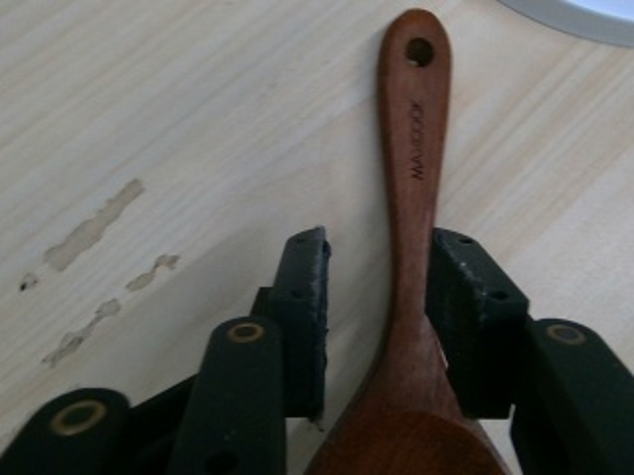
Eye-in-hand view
1. What's the z-distance of the spot at pixel [214, 202] from the camera in cm?
14.2cm
2. Give me the depth of the spot at pixel [516, 264]. I need it in cm.
13.8cm
3. What's the length of the vector from the spot at pixel [526, 167] to the spot at pixel [214, 202] in cm?
10.4cm
4. Can you tell how far the spot at pixel [86, 189] is from the camera in cm?
14.4cm
5. From the viewpoint of this shot, is the spot at pixel [113, 377] under 30cm away? Yes or no?
Yes
6. How much distance separates the camera from the spot at pixel [514, 151] in cm?
14.2cm
7. Depth estimate for the spot at pixel [526, 167], please. I need it in cm.
14.1cm
